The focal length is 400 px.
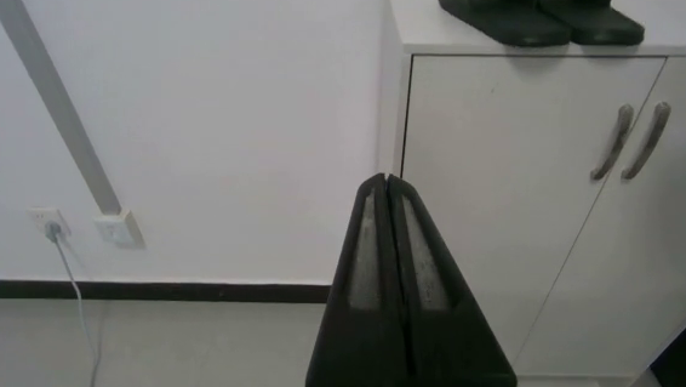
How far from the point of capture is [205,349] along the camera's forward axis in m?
0.841

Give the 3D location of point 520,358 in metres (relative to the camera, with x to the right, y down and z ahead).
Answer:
(0.293, 0.272, 0.637)

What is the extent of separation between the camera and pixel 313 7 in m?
0.553

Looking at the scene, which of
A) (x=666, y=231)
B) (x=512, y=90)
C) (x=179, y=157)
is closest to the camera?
(x=512, y=90)

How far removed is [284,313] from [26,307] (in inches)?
23.32

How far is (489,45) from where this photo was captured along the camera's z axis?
32.3 cm

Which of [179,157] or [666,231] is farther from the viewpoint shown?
[179,157]

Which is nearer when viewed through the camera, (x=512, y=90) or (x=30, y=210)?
(x=512, y=90)

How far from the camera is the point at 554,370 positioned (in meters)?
0.670

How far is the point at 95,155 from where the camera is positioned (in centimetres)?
69.4

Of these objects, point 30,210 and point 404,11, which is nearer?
point 404,11

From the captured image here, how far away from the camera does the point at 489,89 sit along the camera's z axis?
346mm

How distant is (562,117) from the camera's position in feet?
1.193

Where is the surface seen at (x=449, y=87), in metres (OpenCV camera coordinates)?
(0.092, -0.092, 0.345)

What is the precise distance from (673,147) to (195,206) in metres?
0.719

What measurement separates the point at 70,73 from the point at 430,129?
0.563 m

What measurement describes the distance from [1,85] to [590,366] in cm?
106.5

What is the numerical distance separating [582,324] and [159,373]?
0.788 m

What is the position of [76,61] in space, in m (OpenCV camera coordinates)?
(-0.394, -0.196, 0.600)

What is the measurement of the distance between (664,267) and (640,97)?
27.0 cm

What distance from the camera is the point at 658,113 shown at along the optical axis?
356mm

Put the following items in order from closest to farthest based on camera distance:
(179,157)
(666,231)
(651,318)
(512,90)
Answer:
(512,90) < (666,231) < (651,318) < (179,157)

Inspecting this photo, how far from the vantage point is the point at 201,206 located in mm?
760
